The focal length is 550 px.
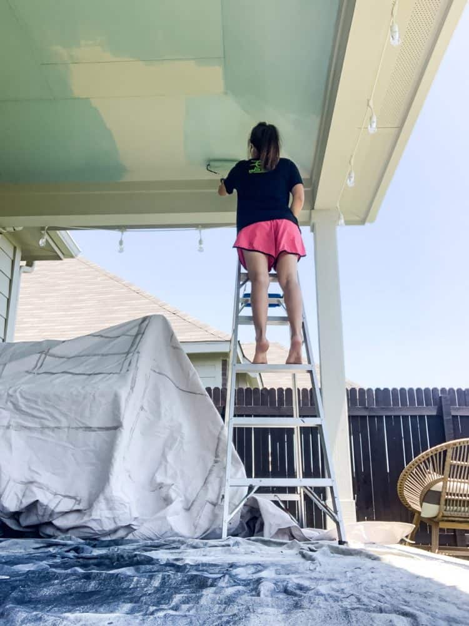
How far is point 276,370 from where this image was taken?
2.53 m

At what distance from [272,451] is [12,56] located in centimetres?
390

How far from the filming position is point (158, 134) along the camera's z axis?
12.2 feet

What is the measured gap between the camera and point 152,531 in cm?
202

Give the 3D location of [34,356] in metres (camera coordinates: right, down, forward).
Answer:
(-0.94, 0.20, 2.57)

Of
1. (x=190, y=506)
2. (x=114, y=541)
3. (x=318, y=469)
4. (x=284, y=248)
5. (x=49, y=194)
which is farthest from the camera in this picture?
(x=318, y=469)

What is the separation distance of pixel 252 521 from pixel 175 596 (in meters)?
1.32

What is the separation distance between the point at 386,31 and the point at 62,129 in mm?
2196

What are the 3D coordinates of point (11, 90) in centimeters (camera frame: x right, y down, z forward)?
(-136, -135, 333)

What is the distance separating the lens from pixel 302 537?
2.18m

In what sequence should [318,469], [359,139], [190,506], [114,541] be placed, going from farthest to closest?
[318,469]
[359,139]
[190,506]
[114,541]

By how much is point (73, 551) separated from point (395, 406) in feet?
13.5

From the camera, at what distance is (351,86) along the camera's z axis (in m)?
2.88

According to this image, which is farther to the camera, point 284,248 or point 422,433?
point 422,433

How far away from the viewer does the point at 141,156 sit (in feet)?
13.0

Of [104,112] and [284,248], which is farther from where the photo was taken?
[104,112]

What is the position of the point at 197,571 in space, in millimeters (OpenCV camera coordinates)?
(-90, 624, 1320)

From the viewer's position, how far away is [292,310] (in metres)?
2.67

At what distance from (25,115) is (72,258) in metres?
2.43

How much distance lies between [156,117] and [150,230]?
1.30m

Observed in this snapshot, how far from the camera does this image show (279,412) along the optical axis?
5379mm

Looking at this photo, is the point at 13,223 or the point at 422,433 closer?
the point at 13,223

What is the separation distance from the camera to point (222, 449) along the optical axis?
7.89 feet
